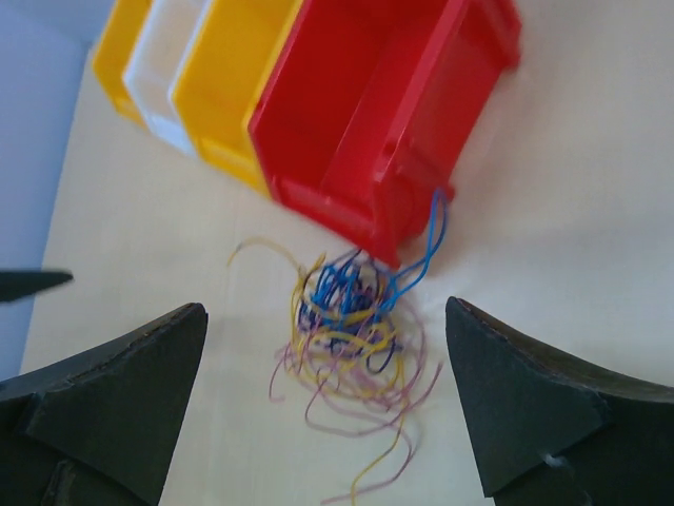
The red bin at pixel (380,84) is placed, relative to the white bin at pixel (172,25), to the right in this shot.
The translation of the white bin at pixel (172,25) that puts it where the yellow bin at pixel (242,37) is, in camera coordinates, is 8.9 cm right, 4.7 cm down and 6.5 cm back.
